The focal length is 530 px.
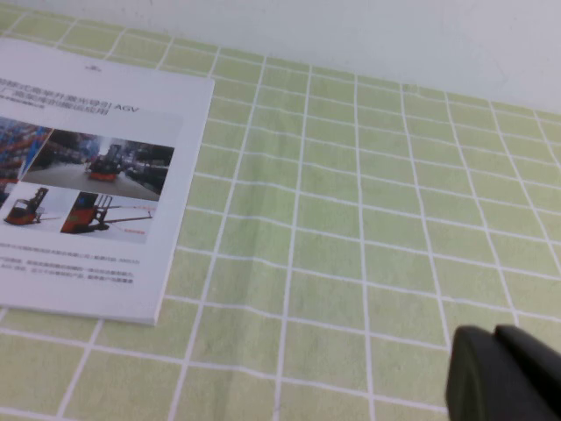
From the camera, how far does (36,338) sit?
0.891 feet

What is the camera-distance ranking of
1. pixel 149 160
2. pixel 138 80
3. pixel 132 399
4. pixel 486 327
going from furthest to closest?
1. pixel 138 80
2. pixel 149 160
3. pixel 486 327
4. pixel 132 399

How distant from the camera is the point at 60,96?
439mm

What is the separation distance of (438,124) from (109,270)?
35.7cm

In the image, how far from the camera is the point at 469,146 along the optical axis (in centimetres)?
50.4

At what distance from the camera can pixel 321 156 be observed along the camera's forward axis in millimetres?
447

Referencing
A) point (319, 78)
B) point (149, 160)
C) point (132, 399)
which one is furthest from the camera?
point (319, 78)

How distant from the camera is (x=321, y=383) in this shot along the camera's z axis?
0.924 feet

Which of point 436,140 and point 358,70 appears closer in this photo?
point 436,140

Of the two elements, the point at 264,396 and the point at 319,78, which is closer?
the point at 264,396

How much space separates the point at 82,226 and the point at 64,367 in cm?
10.1

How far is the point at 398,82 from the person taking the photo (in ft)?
1.91

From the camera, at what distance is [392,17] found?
1.771 feet

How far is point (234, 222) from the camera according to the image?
36.5 centimetres

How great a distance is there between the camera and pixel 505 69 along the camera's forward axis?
1.850 ft

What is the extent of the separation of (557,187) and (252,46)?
1.090 feet

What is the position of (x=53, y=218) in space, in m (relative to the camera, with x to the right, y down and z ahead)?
(-0.140, -0.002, 0.334)

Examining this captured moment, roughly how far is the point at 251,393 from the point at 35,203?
7.32 inches

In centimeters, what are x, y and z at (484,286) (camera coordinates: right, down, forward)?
(13.9, 4.3, 36.2)

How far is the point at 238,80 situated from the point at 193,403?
0.35m

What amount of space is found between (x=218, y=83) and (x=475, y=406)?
1.483 feet

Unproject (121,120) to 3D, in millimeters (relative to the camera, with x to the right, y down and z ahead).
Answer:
(-127, -82, 431)

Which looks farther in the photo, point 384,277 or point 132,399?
point 384,277
